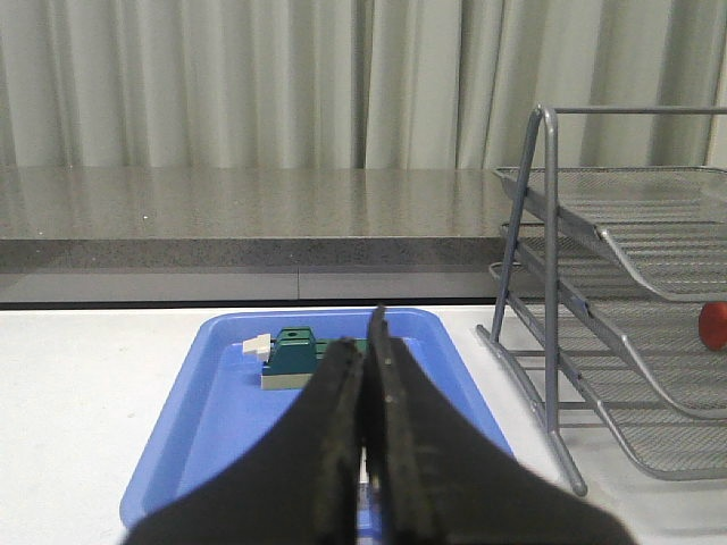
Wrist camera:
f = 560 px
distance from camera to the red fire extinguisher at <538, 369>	red fire extinguisher not found
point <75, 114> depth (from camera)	127 centimetres
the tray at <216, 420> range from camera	49 centimetres
